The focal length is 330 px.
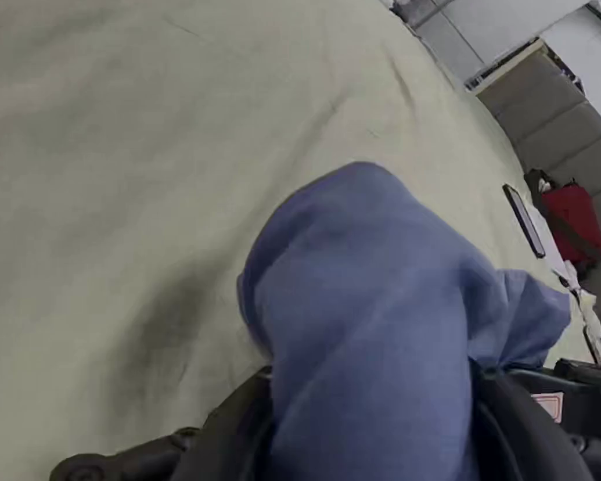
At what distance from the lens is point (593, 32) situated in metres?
4.121

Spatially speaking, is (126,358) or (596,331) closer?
(126,358)

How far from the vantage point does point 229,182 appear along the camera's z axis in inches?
5.53

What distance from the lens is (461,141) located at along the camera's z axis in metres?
0.491

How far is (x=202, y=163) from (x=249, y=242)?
42 millimetres

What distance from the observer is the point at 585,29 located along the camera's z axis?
427.5 cm

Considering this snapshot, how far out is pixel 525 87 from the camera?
3.029ft

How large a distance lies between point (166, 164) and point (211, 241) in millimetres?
35

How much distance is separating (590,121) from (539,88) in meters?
0.250

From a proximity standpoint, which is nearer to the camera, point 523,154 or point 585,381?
point 585,381

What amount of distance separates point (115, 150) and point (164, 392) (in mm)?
83

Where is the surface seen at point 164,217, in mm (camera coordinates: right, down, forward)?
(-49, -7, 113)

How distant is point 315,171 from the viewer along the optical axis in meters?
0.184

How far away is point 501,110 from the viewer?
0.997 m

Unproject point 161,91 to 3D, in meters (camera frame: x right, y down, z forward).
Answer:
(-0.067, -0.065, 0.136)

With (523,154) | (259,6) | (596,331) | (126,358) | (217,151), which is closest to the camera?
(126,358)

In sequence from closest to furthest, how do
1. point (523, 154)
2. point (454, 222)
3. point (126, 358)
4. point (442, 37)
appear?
1. point (126, 358)
2. point (454, 222)
3. point (523, 154)
4. point (442, 37)

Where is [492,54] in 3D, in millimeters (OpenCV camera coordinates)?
(1549, -1584, 2142)

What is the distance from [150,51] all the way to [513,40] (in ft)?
9.859

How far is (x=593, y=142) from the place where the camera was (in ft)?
2.287

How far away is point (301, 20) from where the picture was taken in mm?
287

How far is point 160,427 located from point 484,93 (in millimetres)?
1401

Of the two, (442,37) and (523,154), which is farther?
(442,37)
